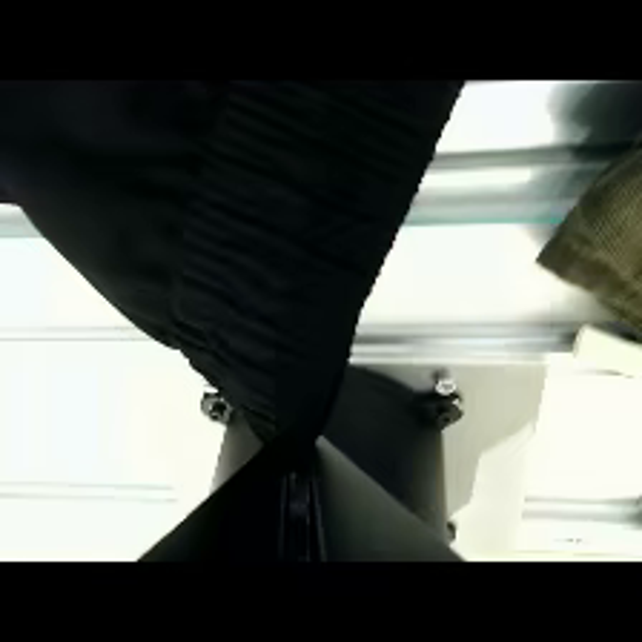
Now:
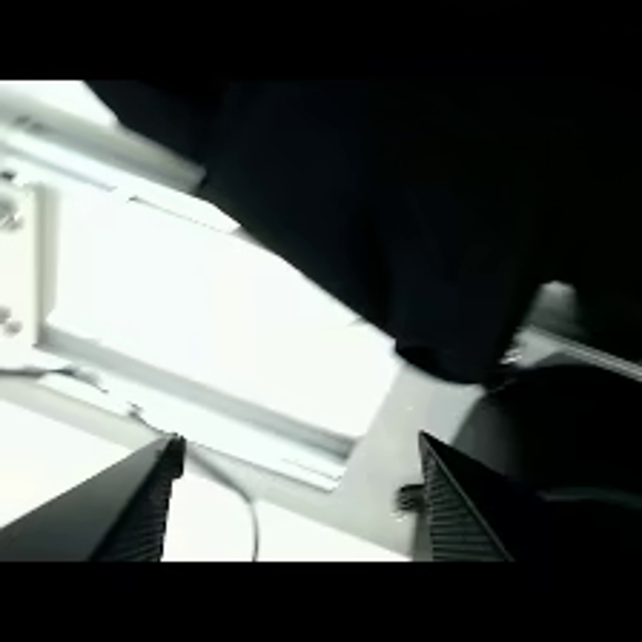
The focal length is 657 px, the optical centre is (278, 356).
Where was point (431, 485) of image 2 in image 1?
on the gripper
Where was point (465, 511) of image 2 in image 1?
on the gripper
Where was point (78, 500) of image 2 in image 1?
on the gripper
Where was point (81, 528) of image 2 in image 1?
on the gripper
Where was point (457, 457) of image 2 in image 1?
on the gripper
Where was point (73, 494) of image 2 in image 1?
on the gripper
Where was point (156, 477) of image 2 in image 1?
on the gripper
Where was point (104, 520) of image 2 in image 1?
on the gripper
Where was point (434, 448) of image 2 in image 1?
on the gripper
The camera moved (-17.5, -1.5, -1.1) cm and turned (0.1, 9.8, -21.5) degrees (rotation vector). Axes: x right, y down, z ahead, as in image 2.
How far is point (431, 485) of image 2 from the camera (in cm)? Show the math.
Same point in image 1: it moves with the camera, so can't triangulate
Depth by eye ≈ 18.4 cm
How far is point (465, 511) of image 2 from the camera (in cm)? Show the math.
Same point in image 1: it moves with the camera, so can't triangulate
Depth by eye ≈ 15.8 cm
